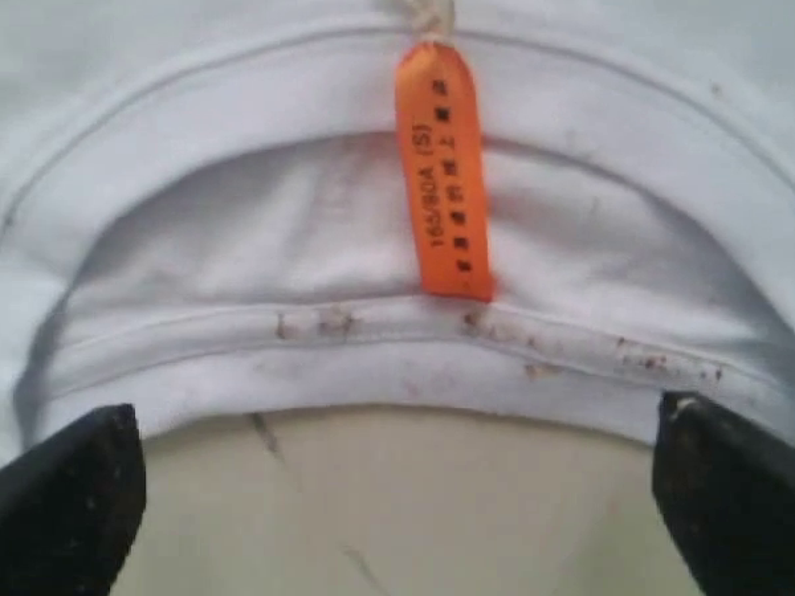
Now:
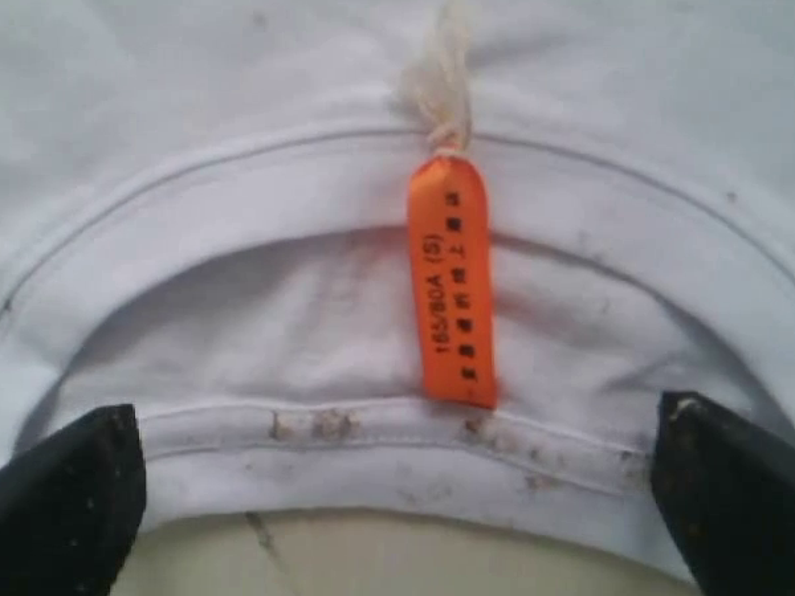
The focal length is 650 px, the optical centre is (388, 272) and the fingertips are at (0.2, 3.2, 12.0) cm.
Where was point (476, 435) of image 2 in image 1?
[475, 328]
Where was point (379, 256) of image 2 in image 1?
[372, 161]
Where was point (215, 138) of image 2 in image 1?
[202, 43]
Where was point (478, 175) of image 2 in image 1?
[465, 64]
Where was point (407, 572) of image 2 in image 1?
[412, 462]
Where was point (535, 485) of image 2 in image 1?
[534, 372]
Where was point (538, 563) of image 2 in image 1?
[539, 446]
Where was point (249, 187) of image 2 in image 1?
[238, 93]
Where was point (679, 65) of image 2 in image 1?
out of view
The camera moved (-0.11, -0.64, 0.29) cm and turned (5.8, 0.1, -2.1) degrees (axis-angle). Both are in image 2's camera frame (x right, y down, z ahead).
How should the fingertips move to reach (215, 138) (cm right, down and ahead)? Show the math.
Match in image 1: (202, 43)
Lens distortion: small
Without the rotation = (202, 43) rotated by (-5.8, -0.1, 2.1) degrees = (213, 108)
Parallax in y = 108 - 138 = -30 px
Pixels from centre = 108 - 272 = -164 px
Depth = (focal length × move down - pixels from centre × move ahead) / parallax = (650 × (-0.64) - (-164) × 0.29) / (-30) = (-416 - (-47.56)) / (-30) = -368.44 / (-30) = 12.3 cm
Right of the camera = (x - centre x) × depth / focal length = (215 - 388) × 12.3 / 650 = -3.3 cm
Down from the camera = (y - centre y) × depth / focal length = (138 - 272) × 12.3 / 650 = -2.5 cm
Offset = (right, down, depth) - fingertips = (-3.3, -2.5, 12.3) - (0.2, 3.2, 12.0) = (-3.5, -5.7, 0.3) cm
Would closing now pinch that exact spot? no
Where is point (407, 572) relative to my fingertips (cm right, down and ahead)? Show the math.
Match in image 1: (412, 462)
Lens distortion: small
Without the rotation = (412, 462) rotated by (-5.8, -0.1, 2.1) degrees = (403, 537)
Parallax in y = 537 - 572 = -35 px
Pixels from centre = 537 - 272 = 265 px
Depth = (focal length × move down - pixels from centre × move ahead) / parallax = (650 × (-0.64) - 265 × 0.29) / (-35) = (-416 - 76.85) / (-35) = -492.85 / (-35) = 14.1 cm
Right of the camera = (x - centre x) × depth / focal length = (407 - 388) × 14.1 / 650 = 0.4 cm
Down from the camera = (y - centre y) × depth / focal length = (572 - 272) × 14.1 / 650 = 6.5 cm
Offset = (right, down, depth) - fingertips = (0.4, 6.5, 14.1) - (0.2, 3.2, 12.0) = (0.2, 3.3, 2.1) cm
Would closing now pinch that exact spot? no
